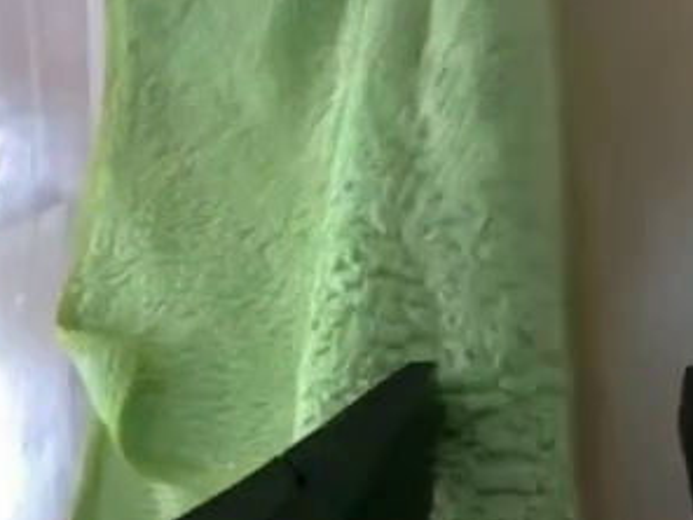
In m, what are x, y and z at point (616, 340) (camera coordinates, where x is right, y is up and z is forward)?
(0.047, -0.014, 0.126)

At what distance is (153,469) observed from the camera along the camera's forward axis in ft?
0.512

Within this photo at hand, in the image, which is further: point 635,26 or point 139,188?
point 139,188

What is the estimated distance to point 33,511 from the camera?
17.9cm

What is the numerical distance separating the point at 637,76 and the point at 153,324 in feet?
0.359

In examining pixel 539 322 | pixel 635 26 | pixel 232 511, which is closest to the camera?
pixel 232 511

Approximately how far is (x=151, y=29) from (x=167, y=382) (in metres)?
0.083

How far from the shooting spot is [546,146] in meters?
0.122

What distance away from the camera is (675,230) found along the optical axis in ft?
0.413

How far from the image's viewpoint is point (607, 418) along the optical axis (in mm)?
123

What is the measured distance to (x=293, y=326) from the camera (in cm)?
15.1

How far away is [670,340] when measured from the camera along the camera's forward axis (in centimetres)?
12.1

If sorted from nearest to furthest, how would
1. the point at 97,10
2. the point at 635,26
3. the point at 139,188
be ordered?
the point at 635,26 < the point at 139,188 < the point at 97,10

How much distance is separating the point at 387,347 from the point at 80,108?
130mm

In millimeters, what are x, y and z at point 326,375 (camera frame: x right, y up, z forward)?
(-3, -18, 122)

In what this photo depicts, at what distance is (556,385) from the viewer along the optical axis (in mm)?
110

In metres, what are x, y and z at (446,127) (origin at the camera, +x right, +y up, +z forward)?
(0.017, 0.022, 0.124)

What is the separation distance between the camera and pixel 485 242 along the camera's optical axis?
4.56 inches

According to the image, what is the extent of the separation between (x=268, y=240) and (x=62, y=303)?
0.051m

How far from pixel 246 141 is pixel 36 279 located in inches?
2.71

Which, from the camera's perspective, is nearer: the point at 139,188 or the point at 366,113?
the point at 366,113
